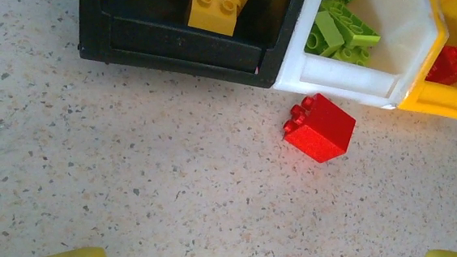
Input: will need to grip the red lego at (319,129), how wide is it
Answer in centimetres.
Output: 5.0 centimetres
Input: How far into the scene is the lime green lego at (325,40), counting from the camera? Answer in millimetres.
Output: 253 millimetres
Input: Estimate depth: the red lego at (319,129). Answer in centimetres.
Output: 22.4 centimetres
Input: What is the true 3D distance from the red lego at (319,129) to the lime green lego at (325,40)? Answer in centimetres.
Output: 7.9 centimetres
